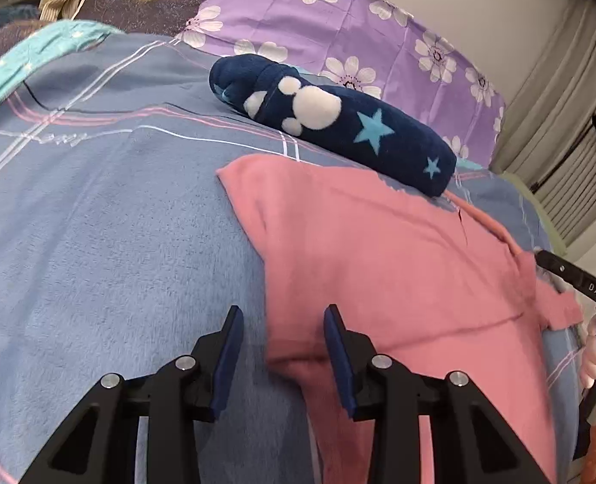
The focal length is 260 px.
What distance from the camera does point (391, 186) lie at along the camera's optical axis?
0.294m

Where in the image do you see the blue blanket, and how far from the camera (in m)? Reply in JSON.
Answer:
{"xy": [96, 246], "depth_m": 0.114}

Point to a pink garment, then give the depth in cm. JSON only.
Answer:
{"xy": [396, 267], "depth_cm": 18.9}

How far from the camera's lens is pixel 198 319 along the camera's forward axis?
0.374 ft

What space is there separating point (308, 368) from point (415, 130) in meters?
0.318

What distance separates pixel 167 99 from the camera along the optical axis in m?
0.268

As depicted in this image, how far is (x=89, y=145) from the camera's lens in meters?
0.169

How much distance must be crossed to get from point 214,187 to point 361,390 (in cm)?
15.6

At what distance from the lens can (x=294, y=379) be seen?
10.7 cm

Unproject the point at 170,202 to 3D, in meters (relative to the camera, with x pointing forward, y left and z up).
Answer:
(0.152, 0.080, 0.026)

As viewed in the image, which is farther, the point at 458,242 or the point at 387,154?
the point at 387,154

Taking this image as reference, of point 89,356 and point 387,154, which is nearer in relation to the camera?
point 89,356

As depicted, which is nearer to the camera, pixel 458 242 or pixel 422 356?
pixel 422 356

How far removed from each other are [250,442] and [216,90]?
1.265 feet

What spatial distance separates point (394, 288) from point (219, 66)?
1.121ft

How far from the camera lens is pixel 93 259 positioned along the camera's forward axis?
109 mm

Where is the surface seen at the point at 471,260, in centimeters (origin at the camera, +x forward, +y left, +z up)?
(26.2, -20.5, -2.1)

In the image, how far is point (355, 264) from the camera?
170 millimetres

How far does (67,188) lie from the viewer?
0.131 m

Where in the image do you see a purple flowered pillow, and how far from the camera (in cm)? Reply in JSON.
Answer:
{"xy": [353, 40], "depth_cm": 72.5}
